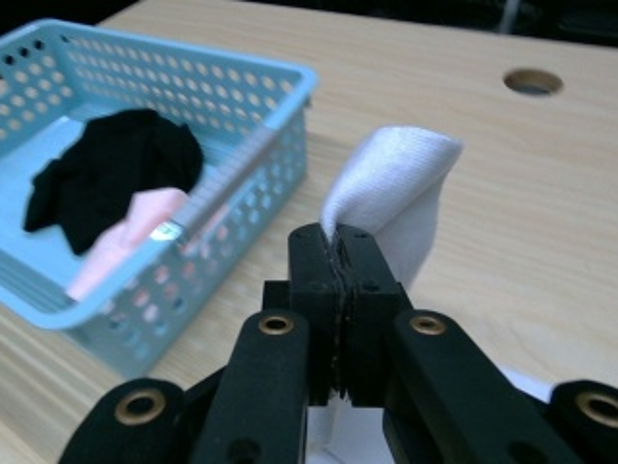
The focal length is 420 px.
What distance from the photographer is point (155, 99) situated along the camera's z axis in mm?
362

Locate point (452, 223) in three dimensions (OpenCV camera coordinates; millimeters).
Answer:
(96, -6, 287)

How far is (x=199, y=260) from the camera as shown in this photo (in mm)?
231

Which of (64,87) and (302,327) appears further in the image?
(64,87)

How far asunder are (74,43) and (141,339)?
302 mm

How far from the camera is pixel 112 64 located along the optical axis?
35.8cm

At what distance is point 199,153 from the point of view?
33.5 centimetres

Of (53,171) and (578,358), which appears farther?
(53,171)

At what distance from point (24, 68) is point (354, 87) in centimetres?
30.2

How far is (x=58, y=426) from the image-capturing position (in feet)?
0.70

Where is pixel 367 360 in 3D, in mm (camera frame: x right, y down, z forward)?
(11, 24, 79)

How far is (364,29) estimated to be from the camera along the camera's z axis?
19.15 inches

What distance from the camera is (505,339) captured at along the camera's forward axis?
23.1 cm

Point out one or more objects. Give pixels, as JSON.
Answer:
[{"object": "white cloth", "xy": [394, 188]}, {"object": "basket", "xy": [269, 157]}]

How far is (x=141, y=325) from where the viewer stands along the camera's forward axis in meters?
0.21

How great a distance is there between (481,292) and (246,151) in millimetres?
159

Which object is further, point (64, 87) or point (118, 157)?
point (64, 87)

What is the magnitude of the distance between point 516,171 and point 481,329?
0.459 feet
